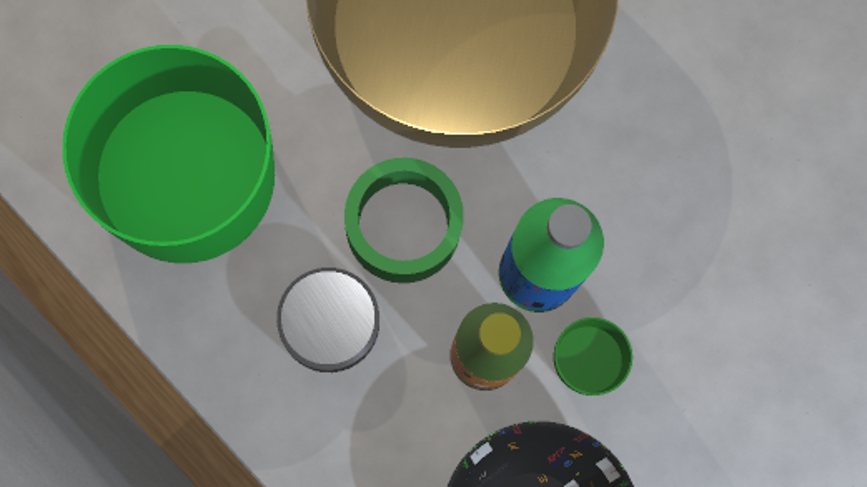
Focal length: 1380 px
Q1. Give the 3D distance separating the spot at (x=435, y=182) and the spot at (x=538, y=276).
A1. 15.7 centimeters

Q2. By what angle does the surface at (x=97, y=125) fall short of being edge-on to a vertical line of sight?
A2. 3°

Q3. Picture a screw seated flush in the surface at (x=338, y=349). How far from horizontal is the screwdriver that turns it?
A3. 90°

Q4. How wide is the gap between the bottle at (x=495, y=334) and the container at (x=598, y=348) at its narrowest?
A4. 2.5 centimeters

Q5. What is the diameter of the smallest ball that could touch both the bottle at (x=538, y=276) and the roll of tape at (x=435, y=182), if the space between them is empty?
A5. 3.9 centimeters

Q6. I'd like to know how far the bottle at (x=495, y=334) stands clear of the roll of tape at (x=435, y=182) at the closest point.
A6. 5.2 centimeters

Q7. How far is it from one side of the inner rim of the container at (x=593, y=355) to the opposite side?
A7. 6.0 centimeters

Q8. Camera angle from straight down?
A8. 11°

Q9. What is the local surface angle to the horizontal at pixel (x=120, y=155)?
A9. 0°

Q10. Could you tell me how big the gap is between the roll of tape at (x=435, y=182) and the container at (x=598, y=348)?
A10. 11.2 centimeters

